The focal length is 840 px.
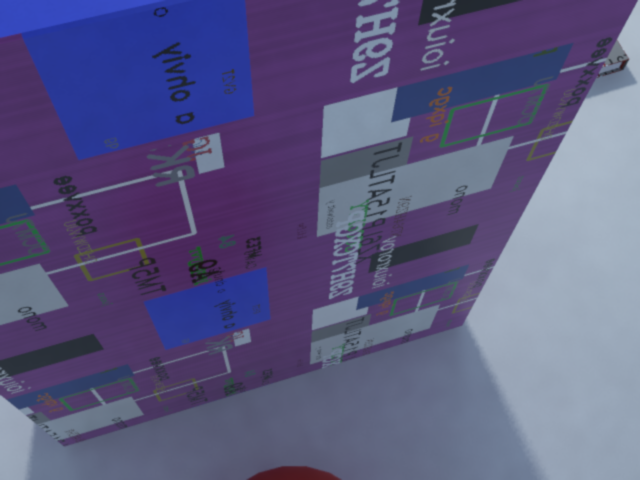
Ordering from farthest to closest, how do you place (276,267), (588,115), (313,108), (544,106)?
(588,115), (276,267), (544,106), (313,108)

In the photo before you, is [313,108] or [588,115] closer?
[313,108]

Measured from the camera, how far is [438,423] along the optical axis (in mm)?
422

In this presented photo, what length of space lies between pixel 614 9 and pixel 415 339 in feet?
0.822

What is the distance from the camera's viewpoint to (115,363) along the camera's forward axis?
331 mm

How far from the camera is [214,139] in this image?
0.212 m

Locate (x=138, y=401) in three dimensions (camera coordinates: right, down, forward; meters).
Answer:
(-0.083, 0.074, 0.384)

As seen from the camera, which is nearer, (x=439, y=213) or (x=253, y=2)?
(x=253, y=2)

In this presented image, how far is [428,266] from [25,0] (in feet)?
0.711

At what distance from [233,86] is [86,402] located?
21.5 centimetres

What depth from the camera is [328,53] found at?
0.195 meters

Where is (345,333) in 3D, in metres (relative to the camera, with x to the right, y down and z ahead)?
(0.012, 0.044, 0.391)

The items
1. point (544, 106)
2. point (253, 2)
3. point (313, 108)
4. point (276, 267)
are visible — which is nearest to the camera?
point (253, 2)

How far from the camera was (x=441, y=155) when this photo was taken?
0.851ft

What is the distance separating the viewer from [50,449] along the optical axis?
412 millimetres

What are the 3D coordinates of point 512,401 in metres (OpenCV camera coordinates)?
(0.098, 0.083, 0.428)

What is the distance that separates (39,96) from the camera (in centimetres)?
17.6

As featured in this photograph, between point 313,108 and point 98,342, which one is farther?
point 98,342

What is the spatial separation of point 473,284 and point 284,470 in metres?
0.120

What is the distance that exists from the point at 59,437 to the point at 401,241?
7.79 inches

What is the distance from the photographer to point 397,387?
16.91 inches

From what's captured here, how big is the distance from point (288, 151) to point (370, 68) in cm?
3.6

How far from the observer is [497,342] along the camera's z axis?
1.448 ft
